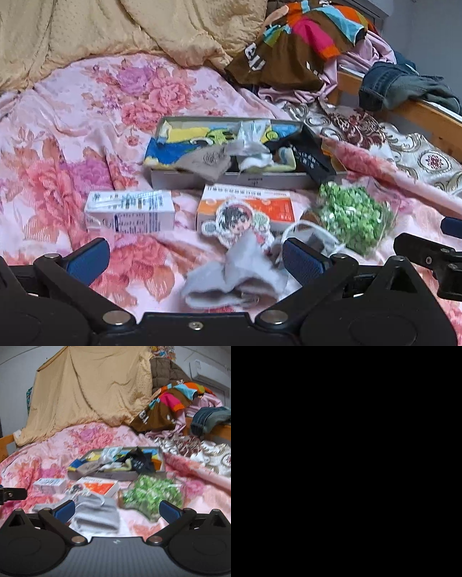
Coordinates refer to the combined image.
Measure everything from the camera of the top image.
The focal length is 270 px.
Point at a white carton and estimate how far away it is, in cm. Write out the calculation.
Pixel: (130, 212)
Opposite edges: (84, 212), (175, 212)
Apparent size = 175 - 84 = 91 px
Real size ≈ 11.1 cm
Distance from the camera = focal length · real size / apparent size = 270 · 11.1 / 91 = 32.9 cm
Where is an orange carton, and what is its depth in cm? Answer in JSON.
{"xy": [247, 208], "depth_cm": 31.9}
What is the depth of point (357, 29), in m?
0.636
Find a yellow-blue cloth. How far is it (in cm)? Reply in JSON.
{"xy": [190, 140], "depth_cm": 59.5}
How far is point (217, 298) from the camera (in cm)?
21.7
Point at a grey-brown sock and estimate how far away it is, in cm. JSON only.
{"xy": [206, 161], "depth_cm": 42.7}
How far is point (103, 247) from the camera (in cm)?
12.6
